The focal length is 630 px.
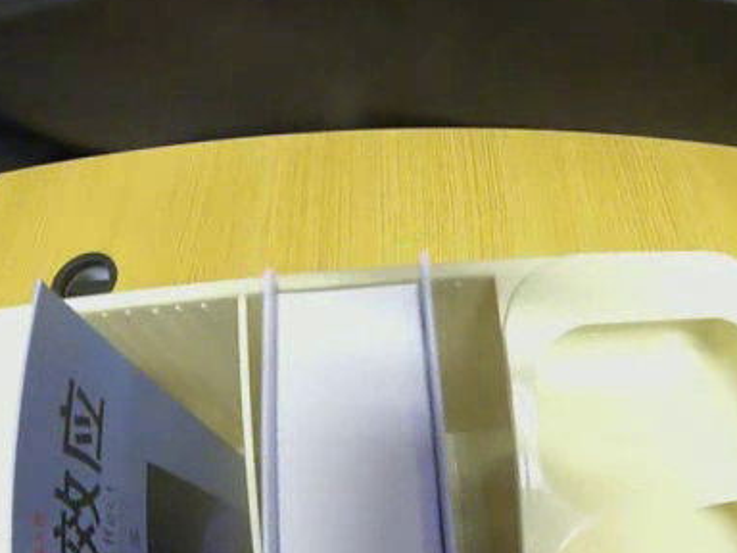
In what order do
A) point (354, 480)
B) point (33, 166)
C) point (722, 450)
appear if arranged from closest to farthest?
point (354, 480) < point (722, 450) < point (33, 166)

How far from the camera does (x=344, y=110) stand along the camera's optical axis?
1.499 ft

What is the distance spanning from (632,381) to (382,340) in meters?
0.095

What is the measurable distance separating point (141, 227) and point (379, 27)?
0.233 meters

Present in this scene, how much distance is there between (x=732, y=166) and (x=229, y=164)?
41.3cm

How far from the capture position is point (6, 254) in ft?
1.438

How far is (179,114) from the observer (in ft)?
1.477

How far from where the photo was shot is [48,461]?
0.358 feet

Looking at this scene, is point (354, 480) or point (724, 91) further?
point (724, 91)

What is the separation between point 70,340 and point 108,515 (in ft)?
0.159

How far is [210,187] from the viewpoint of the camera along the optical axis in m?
0.457

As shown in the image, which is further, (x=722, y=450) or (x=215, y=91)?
(x=215, y=91)

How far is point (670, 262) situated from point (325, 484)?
5.38 inches

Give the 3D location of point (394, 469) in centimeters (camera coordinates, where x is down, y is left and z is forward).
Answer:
(4.3, -0.5, 11.6)

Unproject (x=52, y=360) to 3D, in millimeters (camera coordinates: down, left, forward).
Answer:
(17, 68, 119)

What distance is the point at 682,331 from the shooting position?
0.599ft

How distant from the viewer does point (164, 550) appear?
15.3 centimetres

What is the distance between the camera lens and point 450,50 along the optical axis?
15.72 inches

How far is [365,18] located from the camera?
0.372 m

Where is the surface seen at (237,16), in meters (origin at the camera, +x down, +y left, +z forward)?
(-0.197, 0.084, 0.365)

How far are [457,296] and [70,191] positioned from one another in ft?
1.319

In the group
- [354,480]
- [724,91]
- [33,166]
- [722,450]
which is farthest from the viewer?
[33,166]

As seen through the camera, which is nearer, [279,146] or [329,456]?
[329,456]
